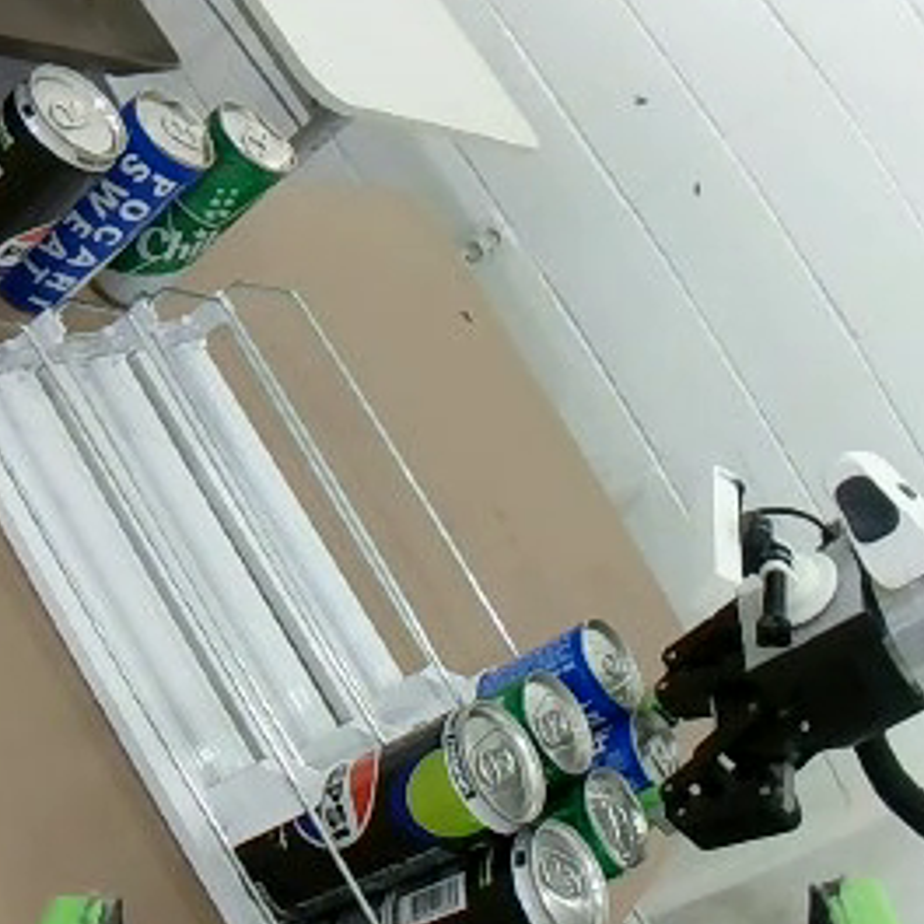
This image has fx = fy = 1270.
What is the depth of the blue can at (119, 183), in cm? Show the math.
Actual size ≈ 13.5 cm
Edge pixels: (5, 299), (195, 108)
Size in the image = √((195 - 5)² + (299 - 108)²) = 269 px
Depth = focal length × actual size / size in the image = 1270 × 13.5 / 269 = 63.7 cm
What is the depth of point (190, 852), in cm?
55.5
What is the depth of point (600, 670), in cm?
61.5
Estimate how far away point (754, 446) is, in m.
1.920
